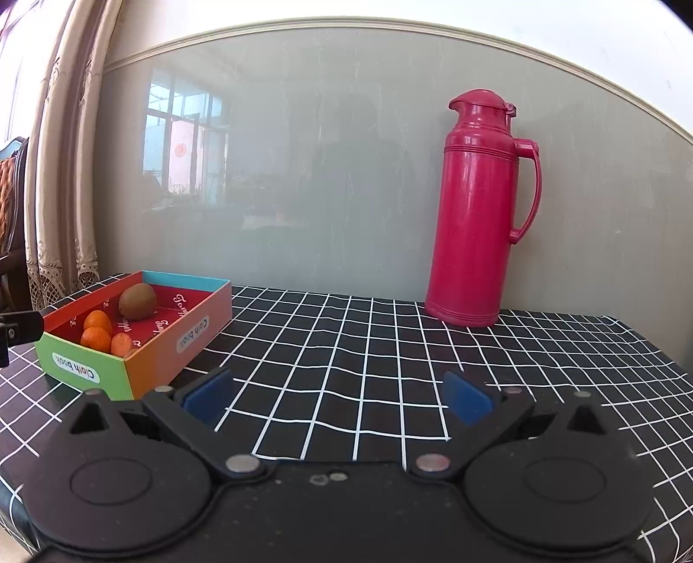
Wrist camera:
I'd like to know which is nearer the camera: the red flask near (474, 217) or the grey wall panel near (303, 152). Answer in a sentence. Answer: Checking the red flask near (474, 217) against the grey wall panel near (303, 152), the one with less depth is the red flask.
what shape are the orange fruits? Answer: they're roundish.
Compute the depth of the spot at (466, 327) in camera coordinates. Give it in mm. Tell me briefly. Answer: The depth of the spot at (466, 327) is 484 millimetres.
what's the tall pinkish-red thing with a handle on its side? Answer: a thermos flask
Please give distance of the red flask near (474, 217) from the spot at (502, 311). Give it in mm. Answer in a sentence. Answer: Taking depth into account, the red flask near (474, 217) and the spot at (502, 311) are 216 millimetres apart.
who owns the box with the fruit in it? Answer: i can't tell who owns it from a photo.
